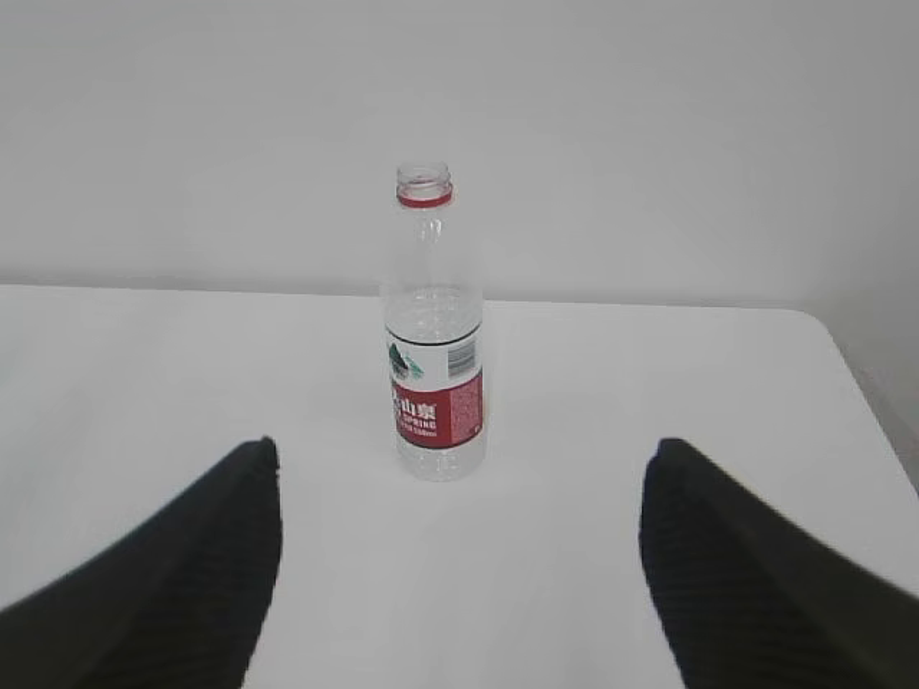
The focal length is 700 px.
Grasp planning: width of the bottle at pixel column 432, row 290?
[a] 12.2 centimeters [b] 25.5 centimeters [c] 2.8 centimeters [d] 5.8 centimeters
d
